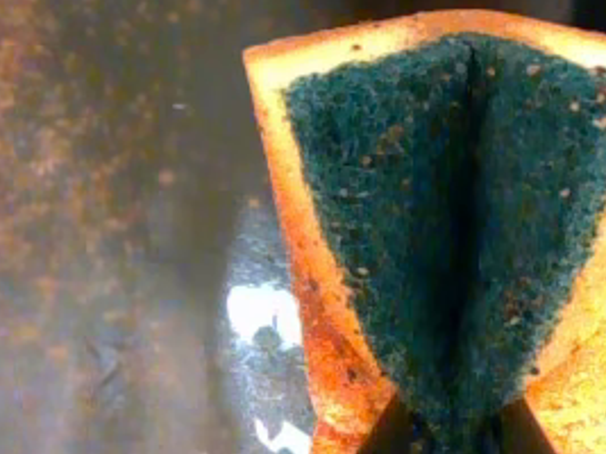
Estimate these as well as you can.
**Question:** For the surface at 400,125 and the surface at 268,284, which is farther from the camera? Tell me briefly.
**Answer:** The surface at 268,284, I'd say.

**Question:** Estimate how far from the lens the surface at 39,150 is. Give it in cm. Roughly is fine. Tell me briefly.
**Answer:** Around 17 cm.

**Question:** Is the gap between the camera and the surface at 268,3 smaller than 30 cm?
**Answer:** yes

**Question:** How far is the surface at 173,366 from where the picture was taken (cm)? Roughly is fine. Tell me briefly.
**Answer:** 18 cm or so.

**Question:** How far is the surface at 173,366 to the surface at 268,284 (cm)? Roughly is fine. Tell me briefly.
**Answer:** Roughly 3 cm in a straight line.

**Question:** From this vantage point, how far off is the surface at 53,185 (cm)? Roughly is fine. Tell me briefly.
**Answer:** 17 cm or so.

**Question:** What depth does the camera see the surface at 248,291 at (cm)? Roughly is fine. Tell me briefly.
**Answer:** 17 cm, roughly.

